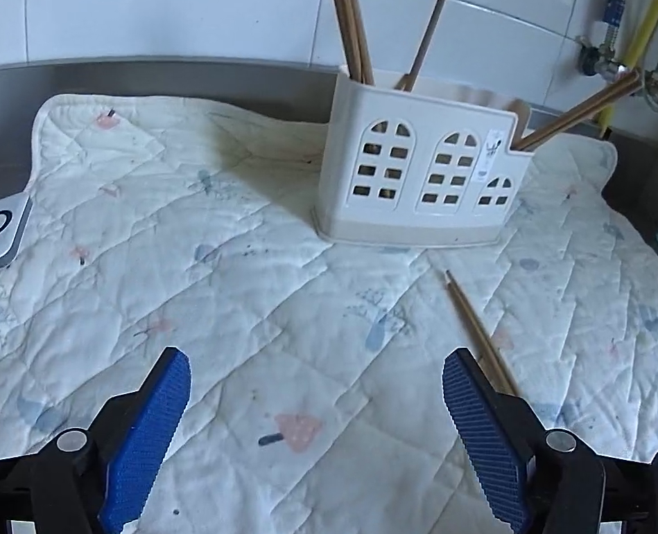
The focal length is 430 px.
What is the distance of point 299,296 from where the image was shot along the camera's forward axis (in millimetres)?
314

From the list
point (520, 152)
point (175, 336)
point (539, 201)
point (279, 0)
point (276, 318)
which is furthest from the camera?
point (539, 201)

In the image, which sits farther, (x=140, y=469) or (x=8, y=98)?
(x=8, y=98)

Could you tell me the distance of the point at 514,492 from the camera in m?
0.069

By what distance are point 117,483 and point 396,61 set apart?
0.485 meters

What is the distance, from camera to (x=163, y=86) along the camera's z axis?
39.3 centimetres

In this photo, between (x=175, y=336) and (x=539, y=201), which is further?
(x=539, y=201)

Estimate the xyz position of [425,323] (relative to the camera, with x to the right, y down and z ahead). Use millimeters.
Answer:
(73, 43, 315)

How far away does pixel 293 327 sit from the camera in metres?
0.291

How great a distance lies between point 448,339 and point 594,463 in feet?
0.807

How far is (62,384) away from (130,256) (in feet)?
0.416

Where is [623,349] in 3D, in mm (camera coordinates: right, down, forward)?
(272, 80, 322)

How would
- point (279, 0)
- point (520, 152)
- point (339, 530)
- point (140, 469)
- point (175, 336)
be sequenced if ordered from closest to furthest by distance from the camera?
point (140, 469) < point (339, 530) < point (175, 336) < point (520, 152) < point (279, 0)

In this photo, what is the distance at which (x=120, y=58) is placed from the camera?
375 mm

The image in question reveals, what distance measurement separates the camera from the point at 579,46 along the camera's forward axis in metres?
0.457

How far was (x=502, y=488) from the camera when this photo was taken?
0.075 m

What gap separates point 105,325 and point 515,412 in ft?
0.840

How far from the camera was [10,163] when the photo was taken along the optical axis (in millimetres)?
395

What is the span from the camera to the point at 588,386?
11.21 inches

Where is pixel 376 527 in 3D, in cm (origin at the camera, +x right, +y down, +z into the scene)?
(2.5, 13.6, 19.2)

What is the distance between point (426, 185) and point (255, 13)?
0.253 metres

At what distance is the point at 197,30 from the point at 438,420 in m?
0.421

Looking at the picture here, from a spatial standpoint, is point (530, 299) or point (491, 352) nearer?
point (491, 352)
